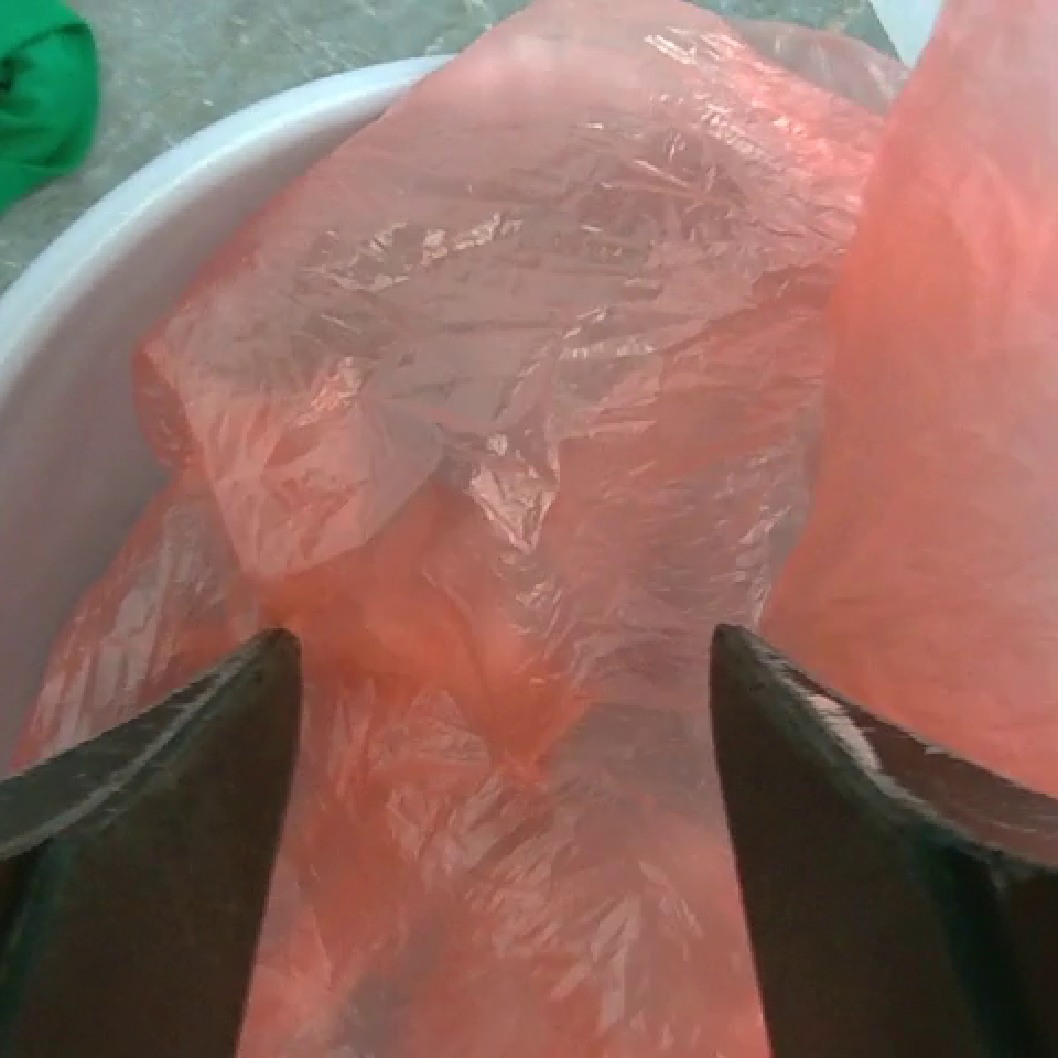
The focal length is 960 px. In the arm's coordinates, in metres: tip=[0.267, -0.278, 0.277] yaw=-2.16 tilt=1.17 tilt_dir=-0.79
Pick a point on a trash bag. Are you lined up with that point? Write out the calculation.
Trash bag: pixel (481, 364)
Spot straight below the gripper: (500, 650)
Error right in the image ≈ -0.009 m
Error up in the image ≈ 0.042 m
Image right, in the arm's axes = (cos(yaw), sin(yaw)) = (cos(-2.16), sin(-2.16)) = (-0.556, -0.831)
Image up, in the arm's axes = (-sin(yaw), cos(yaw)) = (0.831, -0.556)
Move = error right · image right + error up · image up = -0.009 · (-0.556, -0.831) + 0.042 · (0.831, -0.556) = (0.040, -0.016) m
New position = tip + move = (0.267, -0.278) + (0.040, -0.016) = (0.307, -0.294) m
Length of the move = √(0.040² + (-0.016)²) = 0.043 m
Lined up (within 0.02 m)? 0.043 ≥ 0.02, so no
